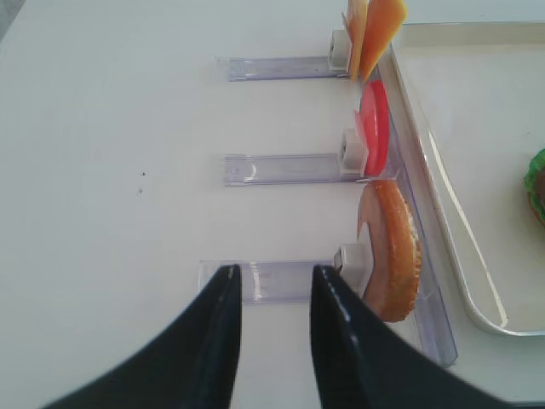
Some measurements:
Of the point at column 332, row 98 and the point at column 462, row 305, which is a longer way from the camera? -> The point at column 332, row 98
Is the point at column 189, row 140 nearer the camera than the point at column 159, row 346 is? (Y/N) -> N
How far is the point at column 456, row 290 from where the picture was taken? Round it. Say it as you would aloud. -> Thirty-three centimetres
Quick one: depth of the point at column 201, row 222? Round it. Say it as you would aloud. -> Thirty-seven centimetres
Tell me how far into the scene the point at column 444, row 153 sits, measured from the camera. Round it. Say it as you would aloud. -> Forty-one centimetres
